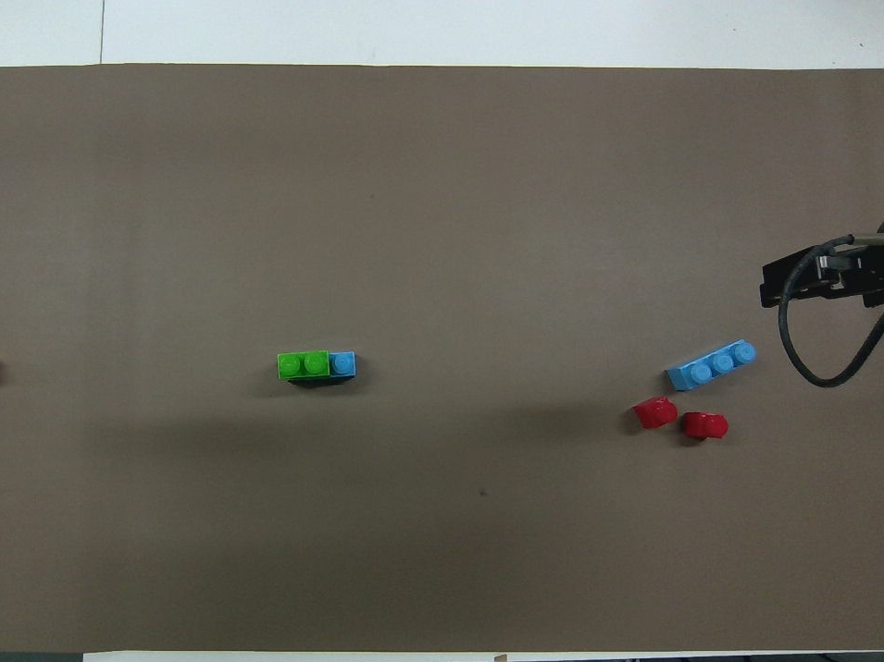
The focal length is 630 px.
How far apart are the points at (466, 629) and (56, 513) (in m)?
0.548
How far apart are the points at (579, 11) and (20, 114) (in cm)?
80.7
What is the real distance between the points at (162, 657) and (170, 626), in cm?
3.9
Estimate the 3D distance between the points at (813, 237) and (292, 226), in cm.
71.8
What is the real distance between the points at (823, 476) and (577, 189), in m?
0.502
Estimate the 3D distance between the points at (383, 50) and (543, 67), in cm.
22.8
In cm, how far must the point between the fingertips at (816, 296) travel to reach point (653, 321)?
29.0
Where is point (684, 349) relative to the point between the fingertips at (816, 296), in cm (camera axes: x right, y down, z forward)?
2.8, 5.4, 28.8
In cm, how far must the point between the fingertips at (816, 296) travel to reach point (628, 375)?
30.4
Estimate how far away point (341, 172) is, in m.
0.883
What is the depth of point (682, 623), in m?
0.813
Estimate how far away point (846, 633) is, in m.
0.812
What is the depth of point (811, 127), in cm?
88.5
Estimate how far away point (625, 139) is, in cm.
88.8
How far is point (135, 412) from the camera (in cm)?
84.7
